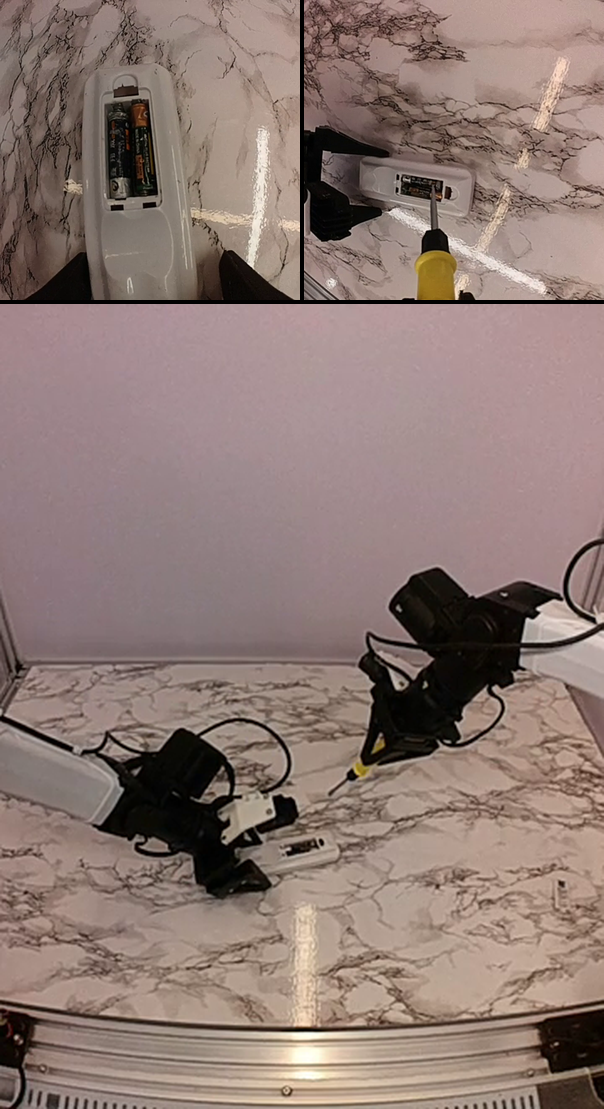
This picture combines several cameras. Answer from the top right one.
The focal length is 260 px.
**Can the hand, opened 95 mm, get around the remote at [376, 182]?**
Yes.

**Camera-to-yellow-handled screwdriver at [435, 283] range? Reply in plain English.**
The range from the camera to the yellow-handled screwdriver at [435, 283] is 93 mm.

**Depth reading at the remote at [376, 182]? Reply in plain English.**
The distance from the camera to the remote at [376, 182] is 276 mm.

